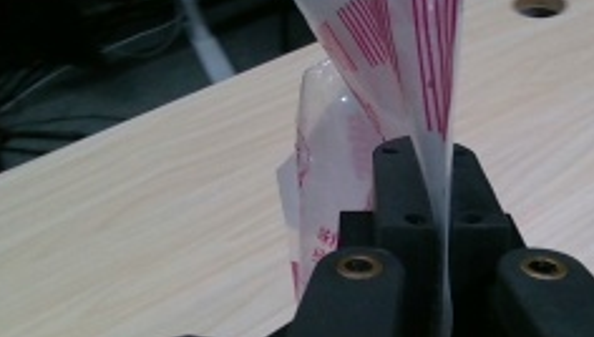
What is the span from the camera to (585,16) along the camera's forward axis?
18.21 inches

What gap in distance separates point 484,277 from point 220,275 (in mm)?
286

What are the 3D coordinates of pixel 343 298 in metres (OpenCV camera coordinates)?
(0.006, 0.016, 0.069)

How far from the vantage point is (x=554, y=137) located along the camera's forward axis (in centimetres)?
36.9

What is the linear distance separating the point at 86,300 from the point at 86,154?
0.482 feet

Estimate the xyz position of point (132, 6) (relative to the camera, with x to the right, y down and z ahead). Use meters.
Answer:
(-0.561, -0.564, 2.012)

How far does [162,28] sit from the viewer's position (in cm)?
201.4

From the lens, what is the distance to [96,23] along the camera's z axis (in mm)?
2015

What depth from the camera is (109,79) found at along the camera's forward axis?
72.05 inches

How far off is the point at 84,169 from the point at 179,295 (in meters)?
0.16

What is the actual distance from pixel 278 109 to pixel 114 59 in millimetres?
1602

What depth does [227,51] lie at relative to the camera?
183.1 cm

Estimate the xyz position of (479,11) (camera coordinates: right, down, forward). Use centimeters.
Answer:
(17.4, -15.1, 50.3)

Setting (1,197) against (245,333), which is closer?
(245,333)

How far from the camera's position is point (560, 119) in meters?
0.38

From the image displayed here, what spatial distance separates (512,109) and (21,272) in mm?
364

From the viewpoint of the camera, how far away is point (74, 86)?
6.039ft

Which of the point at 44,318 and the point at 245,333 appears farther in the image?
the point at 44,318

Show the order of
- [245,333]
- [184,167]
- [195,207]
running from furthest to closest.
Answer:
[184,167] → [195,207] → [245,333]

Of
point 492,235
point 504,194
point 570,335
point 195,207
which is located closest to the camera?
point 570,335

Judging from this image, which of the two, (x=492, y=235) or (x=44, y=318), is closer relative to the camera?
(x=492, y=235)

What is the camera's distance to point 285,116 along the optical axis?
0.45 m
